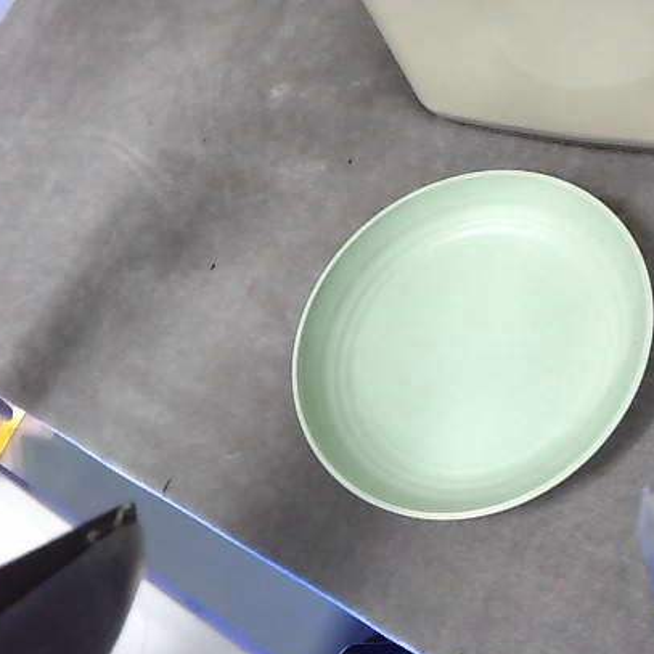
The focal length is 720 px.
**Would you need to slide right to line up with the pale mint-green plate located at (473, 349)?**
Yes

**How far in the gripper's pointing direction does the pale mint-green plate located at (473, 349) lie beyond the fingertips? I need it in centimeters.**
26 cm

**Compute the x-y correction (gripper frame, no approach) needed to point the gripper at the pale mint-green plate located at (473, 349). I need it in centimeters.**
Right by 4 cm, down by 5 cm

